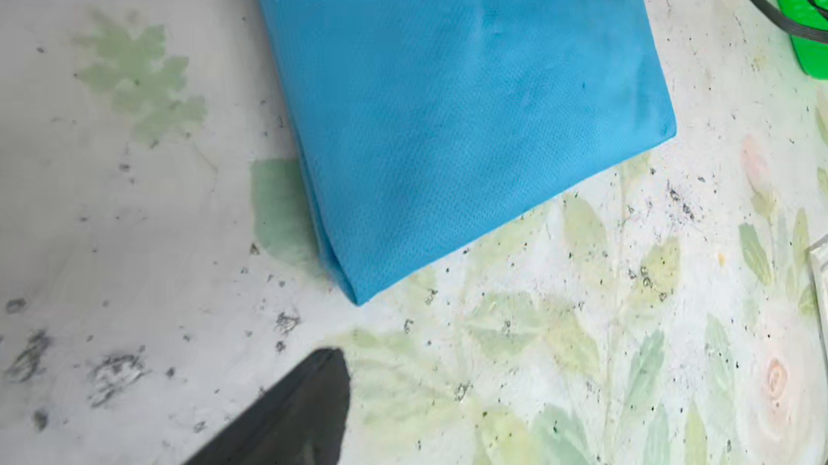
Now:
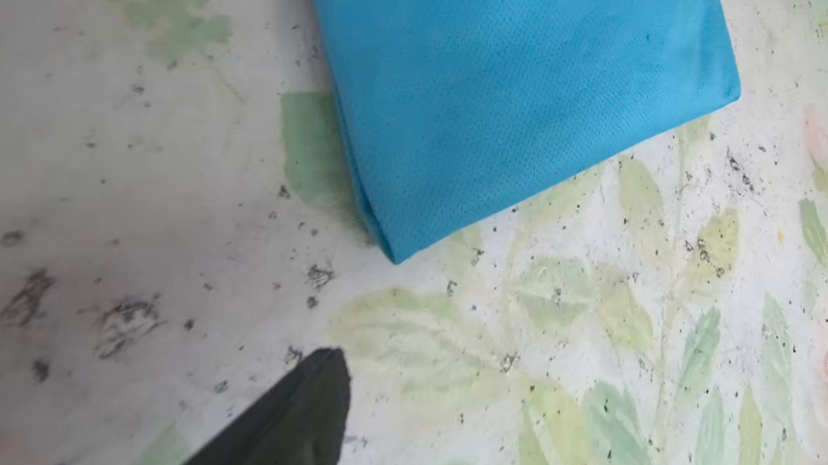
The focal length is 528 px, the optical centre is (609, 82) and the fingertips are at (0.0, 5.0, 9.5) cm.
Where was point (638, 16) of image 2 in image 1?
[575, 68]
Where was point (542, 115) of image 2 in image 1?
[489, 162]
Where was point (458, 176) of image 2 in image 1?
[414, 222]
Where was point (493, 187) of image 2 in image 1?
[445, 230]
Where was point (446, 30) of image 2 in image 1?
[400, 91]
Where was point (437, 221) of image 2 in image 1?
[395, 264]
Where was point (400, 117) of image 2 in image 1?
[359, 176]
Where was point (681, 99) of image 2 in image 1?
[620, 139]
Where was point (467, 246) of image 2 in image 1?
[421, 286]
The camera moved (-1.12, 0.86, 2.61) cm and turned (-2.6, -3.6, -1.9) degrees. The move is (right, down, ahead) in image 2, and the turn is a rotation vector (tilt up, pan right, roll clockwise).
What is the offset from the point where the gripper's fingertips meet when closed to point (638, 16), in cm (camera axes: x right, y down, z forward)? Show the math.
Same point in image 1: (575, 68)
Lens distortion: small, but non-square pixels can throw off triangulation
Estimated depth ≈ 20.5 cm
Right of the camera ≈ 1.1 cm
Down from the camera ≈ -2.4 cm
From the fingertips = (right, down, depth) - fingertips = (1.1, -2.4, 20.5) - (0.0, 5.0, 9.5) = (1.1, -7.4, 11.0) cm
If I closed now, would that point be between the fingertips? no
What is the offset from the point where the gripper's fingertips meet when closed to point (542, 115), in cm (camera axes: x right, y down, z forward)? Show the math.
Same point in image 1: (489, 162)
Lens distortion: small, but non-square pixels can throw off triangulation
Estimated depth ≈ 17.1 cm
Right of the camera = (x - centre x) × depth / focal length = (542 - 609) × 17.1 / 528 = -2.2 cm
Down from the camera = (y - centre y) × depth / focal length = (115 - 82) × 17.1 / 528 = 1.1 cm
From the fingertips = (right, down, depth) - fingertips = (-2.2, 1.1, 17.1) - (0.0, 5.0, 9.5) = (-2.2, -3.9, 7.6) cm
If I closed now, would that point be between the fingertips? no
